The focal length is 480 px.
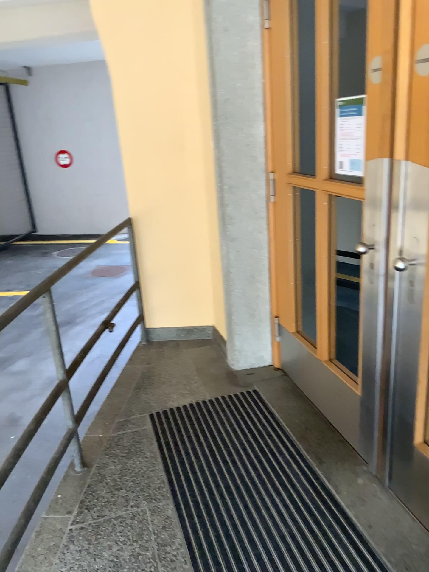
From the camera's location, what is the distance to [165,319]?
3.54 m

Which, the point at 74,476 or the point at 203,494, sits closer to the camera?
the point at 203,494

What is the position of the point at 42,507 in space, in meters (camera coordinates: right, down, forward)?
(-0.66, 0.88, 1.83)

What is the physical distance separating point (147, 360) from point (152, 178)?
4.06 ft

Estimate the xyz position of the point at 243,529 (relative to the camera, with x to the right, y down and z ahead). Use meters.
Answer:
(0.12, 0.97, 1.84)

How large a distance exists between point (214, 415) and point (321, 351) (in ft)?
2.26

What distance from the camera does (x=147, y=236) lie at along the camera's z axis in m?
3.31

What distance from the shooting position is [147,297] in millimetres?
3480

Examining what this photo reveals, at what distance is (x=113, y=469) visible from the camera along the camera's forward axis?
7.23 ft

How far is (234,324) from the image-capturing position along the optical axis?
9.73 feet

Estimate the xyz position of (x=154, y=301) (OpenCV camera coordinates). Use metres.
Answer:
(-0.44, 0.16, 3.50)

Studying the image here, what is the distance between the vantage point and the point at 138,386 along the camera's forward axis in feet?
9.68

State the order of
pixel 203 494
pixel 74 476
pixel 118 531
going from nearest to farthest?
pixel 118 531
pixel 203 494
pixel 74 476

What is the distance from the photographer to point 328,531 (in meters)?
1.80

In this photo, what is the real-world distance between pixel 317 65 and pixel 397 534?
73.8 inches

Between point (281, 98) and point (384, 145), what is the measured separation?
2.93 ft

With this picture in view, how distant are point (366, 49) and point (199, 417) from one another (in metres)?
1.90

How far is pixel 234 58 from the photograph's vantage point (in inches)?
95.3

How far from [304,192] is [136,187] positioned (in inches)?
48.2

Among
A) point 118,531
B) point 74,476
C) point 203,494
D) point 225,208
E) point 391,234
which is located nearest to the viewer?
point 391,234

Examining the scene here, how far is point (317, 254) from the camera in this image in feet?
7.21

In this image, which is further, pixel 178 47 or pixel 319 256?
pixel 178 47

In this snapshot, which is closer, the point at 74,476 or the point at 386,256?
the point at 386,256
